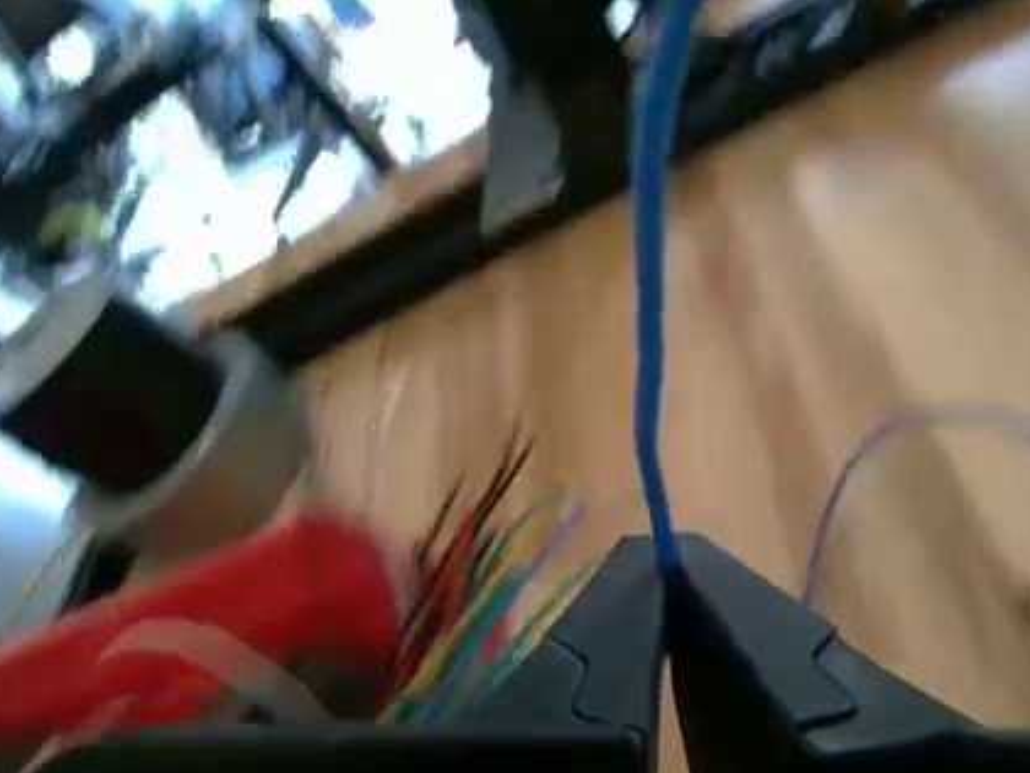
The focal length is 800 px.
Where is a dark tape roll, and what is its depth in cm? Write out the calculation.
Location: (99, 386)
Edges: (54, 465), (146, 314)
Span in pixels = √((146 − 54)² + (465 − 314)²) = 177 px
Physical span ≈ 8.9 cm
Distance = focal length × physical span / span in pixels = 800 × 8.9 / 177 = 40.2 cm
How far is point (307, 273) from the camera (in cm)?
55.0
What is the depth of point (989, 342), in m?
0.273
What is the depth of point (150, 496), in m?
0.413
